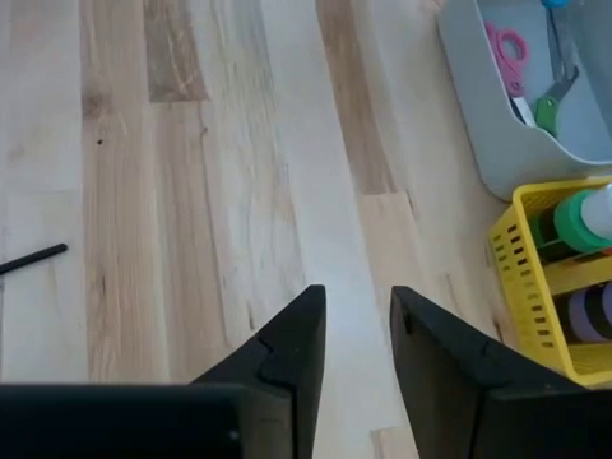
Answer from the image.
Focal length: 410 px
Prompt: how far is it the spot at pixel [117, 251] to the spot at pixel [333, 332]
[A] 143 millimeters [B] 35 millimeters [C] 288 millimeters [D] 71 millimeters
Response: [A]

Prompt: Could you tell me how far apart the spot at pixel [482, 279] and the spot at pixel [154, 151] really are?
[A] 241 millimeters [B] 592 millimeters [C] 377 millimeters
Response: [A]

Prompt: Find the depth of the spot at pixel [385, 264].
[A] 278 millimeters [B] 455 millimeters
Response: [A]

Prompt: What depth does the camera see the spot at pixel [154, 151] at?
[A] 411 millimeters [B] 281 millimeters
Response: [B]

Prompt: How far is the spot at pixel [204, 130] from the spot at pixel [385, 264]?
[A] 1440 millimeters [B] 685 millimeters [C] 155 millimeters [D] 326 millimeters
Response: [C]

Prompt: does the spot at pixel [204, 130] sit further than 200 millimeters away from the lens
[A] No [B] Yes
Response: [B]

